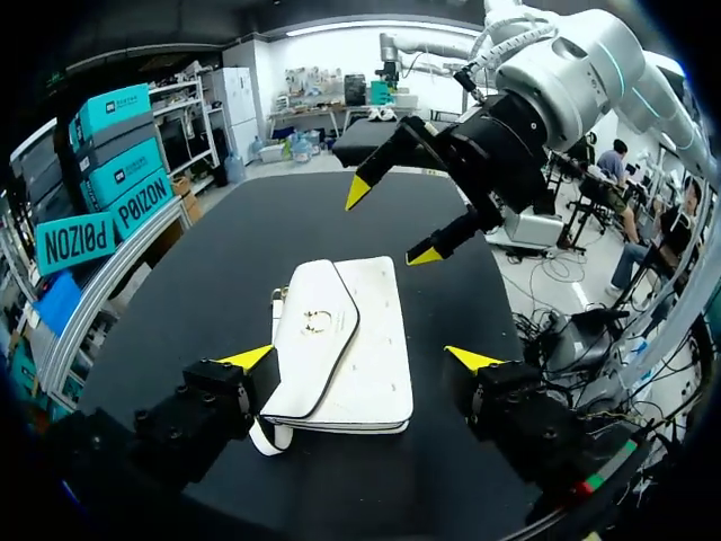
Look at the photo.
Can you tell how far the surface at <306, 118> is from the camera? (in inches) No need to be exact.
around 160 in
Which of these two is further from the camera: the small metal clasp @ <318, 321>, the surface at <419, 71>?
the surface at <419, 71>
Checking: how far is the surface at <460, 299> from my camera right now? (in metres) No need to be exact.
around 0.31 m
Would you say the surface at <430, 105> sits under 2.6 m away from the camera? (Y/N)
N
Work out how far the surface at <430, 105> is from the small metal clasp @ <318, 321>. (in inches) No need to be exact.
around 187 in
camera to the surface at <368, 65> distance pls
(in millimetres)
around 3467 mm
